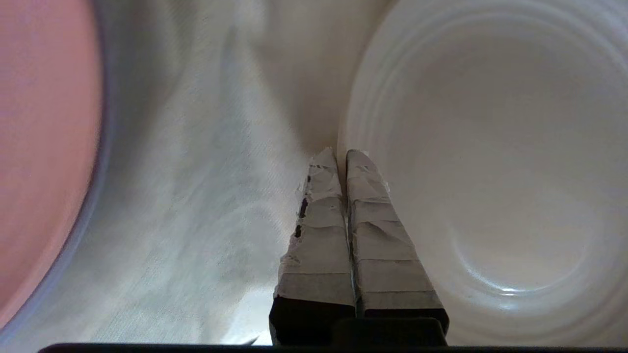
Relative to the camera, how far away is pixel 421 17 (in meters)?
0.14

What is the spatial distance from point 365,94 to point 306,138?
3.7 cm

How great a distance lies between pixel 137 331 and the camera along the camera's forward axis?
11.8cm

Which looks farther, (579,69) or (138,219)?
(579,69)

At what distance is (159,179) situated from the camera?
4.34 inches

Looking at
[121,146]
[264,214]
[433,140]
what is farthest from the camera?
[433,140]

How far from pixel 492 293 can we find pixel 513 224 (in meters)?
0.04

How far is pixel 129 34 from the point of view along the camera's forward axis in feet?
0.32

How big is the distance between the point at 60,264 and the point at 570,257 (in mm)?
236

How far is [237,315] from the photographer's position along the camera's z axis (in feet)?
0.48

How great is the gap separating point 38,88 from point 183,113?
4.1 centimetres

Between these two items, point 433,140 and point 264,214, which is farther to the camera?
point 433,140

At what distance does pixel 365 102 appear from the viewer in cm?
14.5

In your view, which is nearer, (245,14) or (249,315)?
(245,14)

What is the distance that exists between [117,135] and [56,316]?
0.06 m

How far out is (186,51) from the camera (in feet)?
0.36

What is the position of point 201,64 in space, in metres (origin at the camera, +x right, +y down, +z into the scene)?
(-0.040, -0.041, 0.112)

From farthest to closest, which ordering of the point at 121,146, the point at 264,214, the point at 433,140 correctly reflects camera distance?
the point at 433,140, the point at 264,214, the point at 121,146

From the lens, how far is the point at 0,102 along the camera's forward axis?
0.09 meters

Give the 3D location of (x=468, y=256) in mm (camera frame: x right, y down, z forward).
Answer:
(83, 42, 172)

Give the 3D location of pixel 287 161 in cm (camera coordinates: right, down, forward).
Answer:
(-1.1, -0.8, 13.0)

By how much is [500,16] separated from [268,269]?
16.2 centimetres

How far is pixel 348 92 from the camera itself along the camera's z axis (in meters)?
0.14
